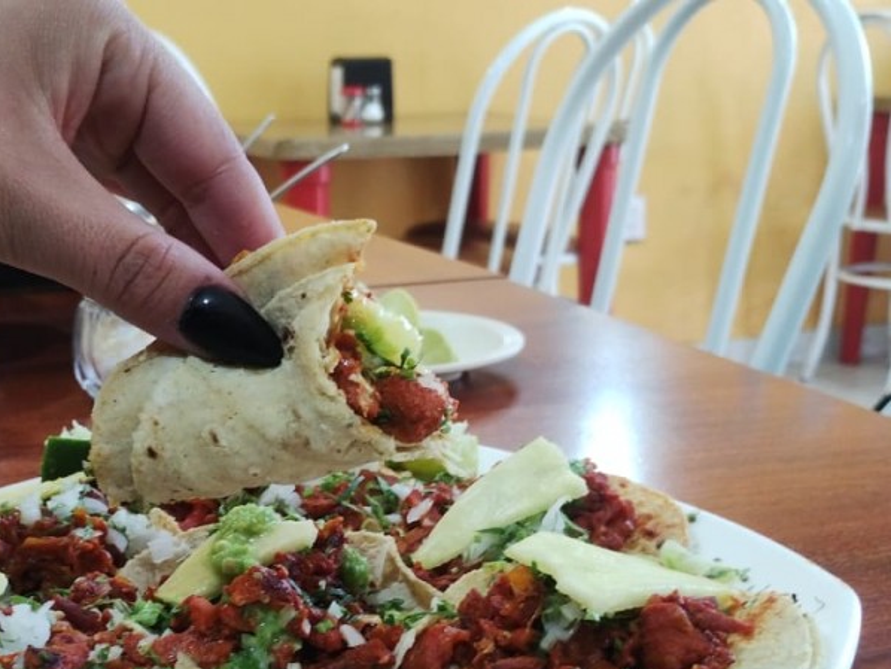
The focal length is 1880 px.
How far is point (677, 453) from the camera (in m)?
0.595
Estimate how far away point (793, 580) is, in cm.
47.0
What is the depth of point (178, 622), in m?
0.471
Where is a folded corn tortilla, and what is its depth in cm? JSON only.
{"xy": [240, 406], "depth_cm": 46.0}
